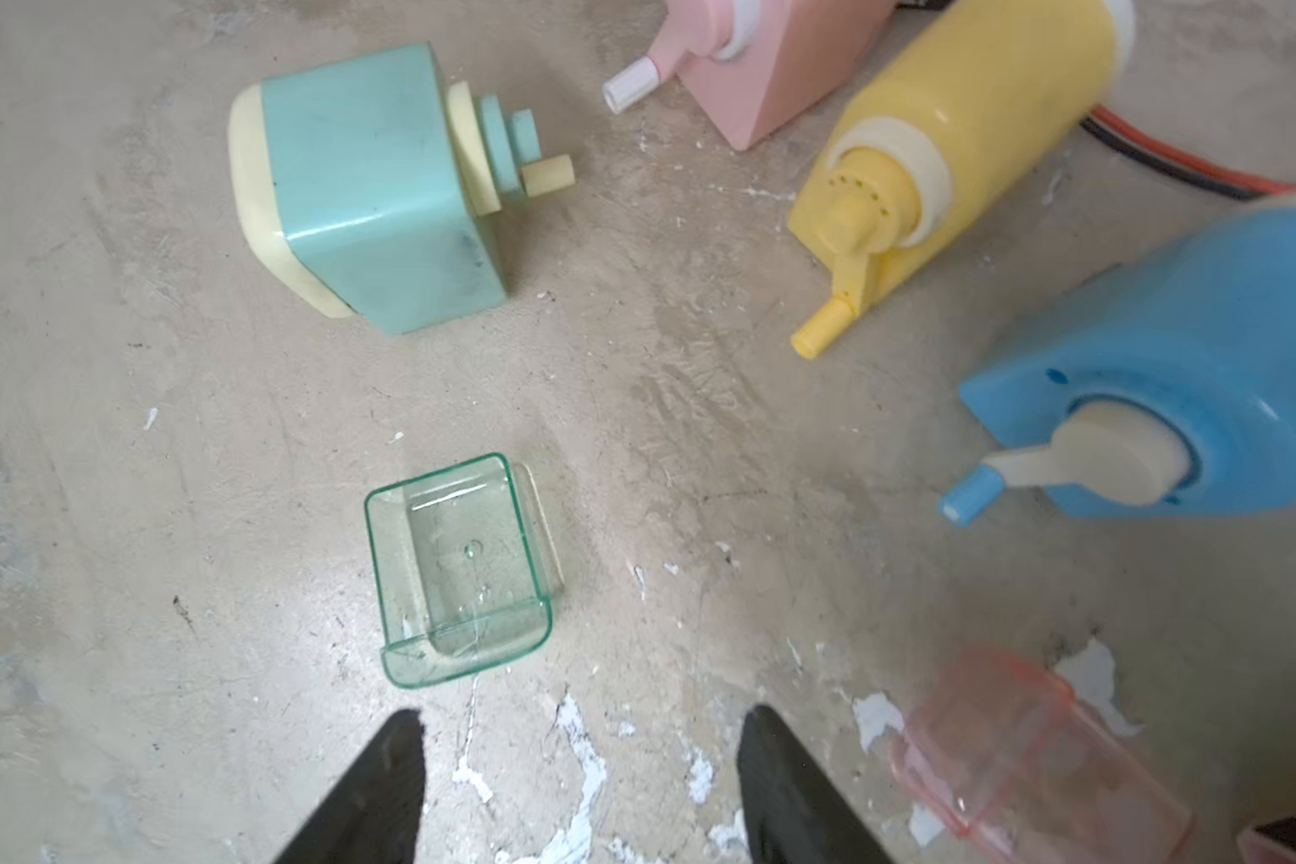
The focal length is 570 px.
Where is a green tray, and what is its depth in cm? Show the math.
Location: (456, 572)
Edge pixels: (378, 594), (549, 544)
Span in the image = sqrt((549 - 378)^2 + (594 - 544)^2) = 178 px
Real span ≈ 6.7 cm
Depth = focal length * real span / span in the image = 570 * 6.7 / 178 = 21.5 cm
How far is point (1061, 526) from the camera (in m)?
0.202
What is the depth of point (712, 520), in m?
0.211
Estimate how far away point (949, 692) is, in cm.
19.4
